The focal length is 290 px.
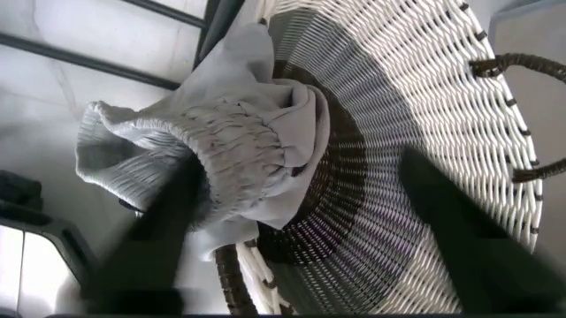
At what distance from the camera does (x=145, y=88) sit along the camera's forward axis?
58.2 cm

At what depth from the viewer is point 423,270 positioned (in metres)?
0.430

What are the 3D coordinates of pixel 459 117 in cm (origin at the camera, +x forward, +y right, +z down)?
(36.9, 22.3, -5.1)

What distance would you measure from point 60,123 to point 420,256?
669 mm

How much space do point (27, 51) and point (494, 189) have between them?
2.528 ft

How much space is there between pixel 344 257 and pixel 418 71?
14.33 inches

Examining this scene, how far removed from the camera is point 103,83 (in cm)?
55.4

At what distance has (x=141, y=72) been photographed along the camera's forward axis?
1.891ft

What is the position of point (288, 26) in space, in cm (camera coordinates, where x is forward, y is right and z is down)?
(42.0, 0.6, -19.1)

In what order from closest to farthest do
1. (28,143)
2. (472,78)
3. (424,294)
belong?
1. (472,78)
2. (424,294)
3. (28,143)

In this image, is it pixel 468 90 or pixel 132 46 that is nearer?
pixel 468 90

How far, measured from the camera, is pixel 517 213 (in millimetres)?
338

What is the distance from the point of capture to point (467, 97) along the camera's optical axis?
34.2 centimetres

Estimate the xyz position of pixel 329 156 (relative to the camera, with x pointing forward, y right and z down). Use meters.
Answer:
(0.689, 0.107, -0.003)

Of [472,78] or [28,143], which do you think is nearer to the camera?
[472,78]

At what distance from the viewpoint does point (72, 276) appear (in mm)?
345

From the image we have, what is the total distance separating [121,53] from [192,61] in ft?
0.440

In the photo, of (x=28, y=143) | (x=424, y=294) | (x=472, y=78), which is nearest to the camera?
(x=472, y=78)

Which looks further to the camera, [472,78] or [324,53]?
[324,53]

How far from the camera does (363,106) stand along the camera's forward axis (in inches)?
20.08

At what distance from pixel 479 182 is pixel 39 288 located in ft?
1.820

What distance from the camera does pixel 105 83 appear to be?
0.556 meters

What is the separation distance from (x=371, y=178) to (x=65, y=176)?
23.16 inches
